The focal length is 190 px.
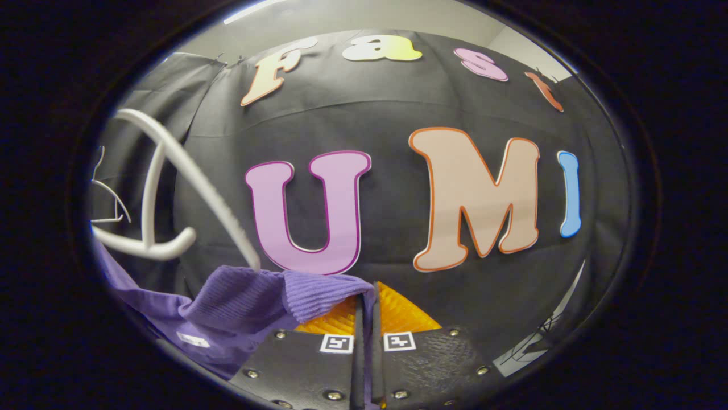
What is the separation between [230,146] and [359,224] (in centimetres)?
40.0

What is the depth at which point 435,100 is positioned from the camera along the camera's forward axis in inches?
11.80

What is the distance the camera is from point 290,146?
0.331 m

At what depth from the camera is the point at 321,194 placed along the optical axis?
0.321 meters

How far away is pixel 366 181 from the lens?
306mm

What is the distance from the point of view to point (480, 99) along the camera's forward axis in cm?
29.4

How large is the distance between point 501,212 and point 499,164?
0.347 feet

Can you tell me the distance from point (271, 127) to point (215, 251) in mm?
354

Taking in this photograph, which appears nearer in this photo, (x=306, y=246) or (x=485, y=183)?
(x=485, y=183)

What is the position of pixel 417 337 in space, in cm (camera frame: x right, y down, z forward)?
(2.3, 6.5, 5.9)

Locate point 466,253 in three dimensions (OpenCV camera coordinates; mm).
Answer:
(181, 91, 280)

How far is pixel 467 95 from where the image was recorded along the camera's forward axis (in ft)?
0.975

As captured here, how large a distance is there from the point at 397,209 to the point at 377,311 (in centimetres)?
22.3

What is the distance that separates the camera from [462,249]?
28.1 cm

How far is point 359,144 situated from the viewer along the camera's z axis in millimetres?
309

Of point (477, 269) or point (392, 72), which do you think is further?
point (392, 72)

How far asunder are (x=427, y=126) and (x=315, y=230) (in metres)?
0.304

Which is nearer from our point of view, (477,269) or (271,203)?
(477,269)

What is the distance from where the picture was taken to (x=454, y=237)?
0.922ft

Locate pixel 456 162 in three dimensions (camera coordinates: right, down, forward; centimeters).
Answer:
(15.4, -9.0, 27.1)

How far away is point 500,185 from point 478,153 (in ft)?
0.262
